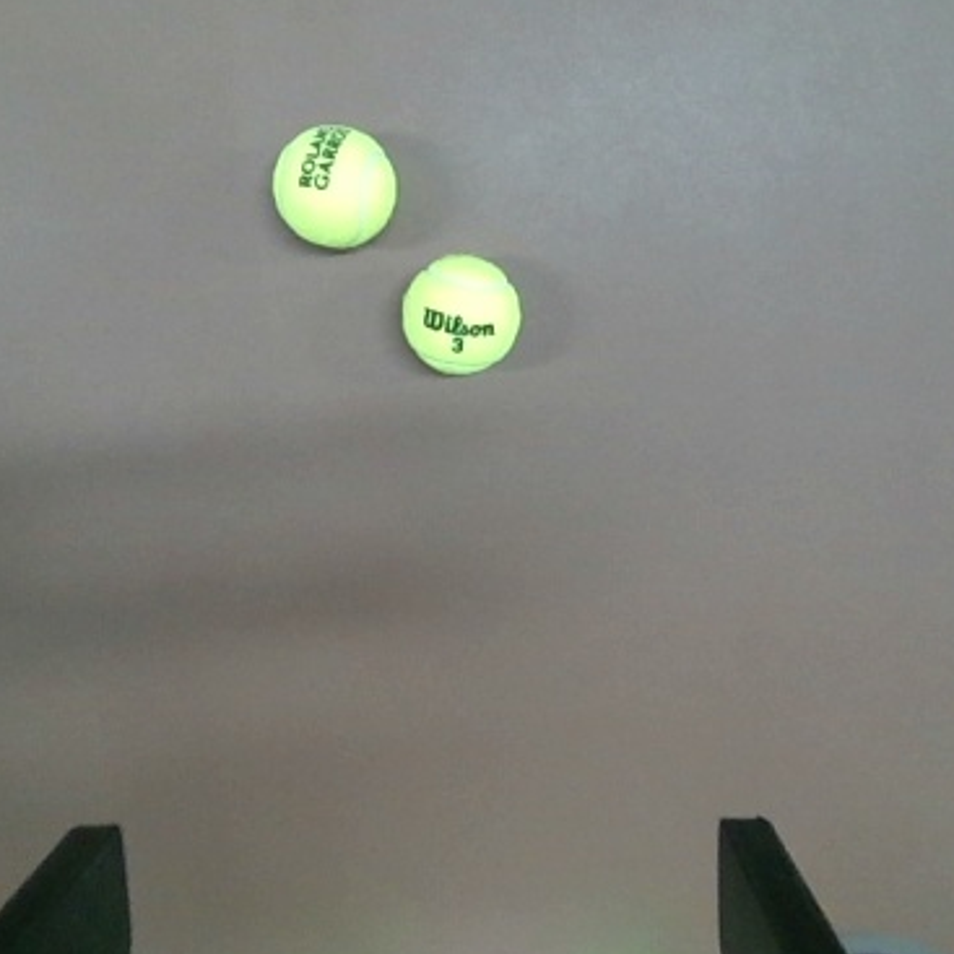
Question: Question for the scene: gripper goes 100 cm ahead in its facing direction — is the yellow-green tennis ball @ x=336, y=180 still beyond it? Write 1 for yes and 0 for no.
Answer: 0

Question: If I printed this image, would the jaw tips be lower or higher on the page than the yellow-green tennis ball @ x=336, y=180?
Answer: The jaw tips are lower in the image.

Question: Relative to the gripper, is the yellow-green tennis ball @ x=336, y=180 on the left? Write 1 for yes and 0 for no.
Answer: 1

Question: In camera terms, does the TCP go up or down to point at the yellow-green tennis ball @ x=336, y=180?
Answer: Up, as the camera sees it.

